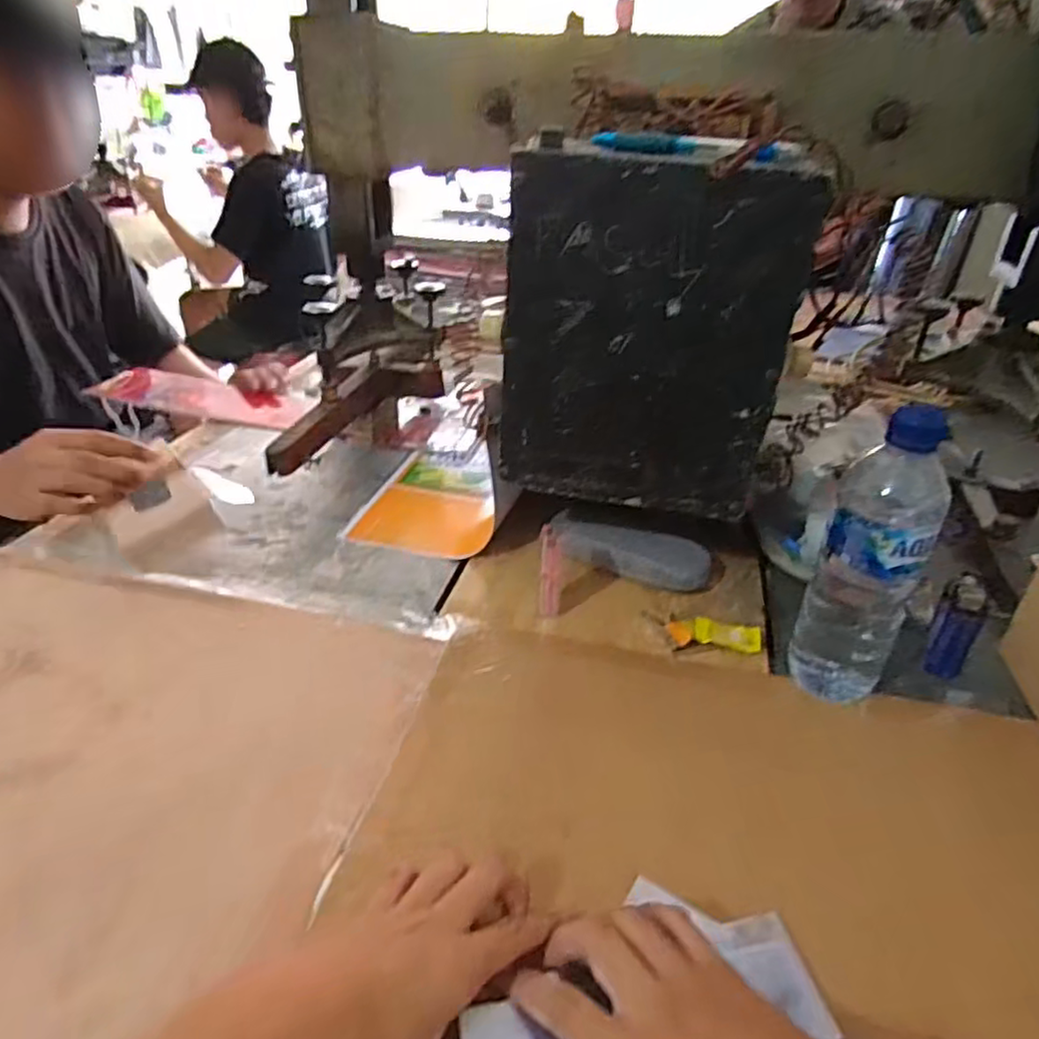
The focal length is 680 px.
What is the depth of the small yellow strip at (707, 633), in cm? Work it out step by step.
Edges: (665, 632), (763, 638)
Physical span ≈ 8.2 cm
Span in the image = sqrt((763 - 665)^2 + (638 - 632)^2) = 98 px
Depth = focal length * physical span / span in the image = 680 * 8.2 / 98 = 56.9 cm
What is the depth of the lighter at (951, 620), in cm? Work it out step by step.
Edges: (975, 576), (936, 678)
Physical span ≈ 8.4 cm
Span in the image = sqrt((975 - 936)^2 + (678 - 576)^2) = 109 px
Depth = focal length * physical span / span in the image = 680 * 8.4 / 109 = 52.4 cm
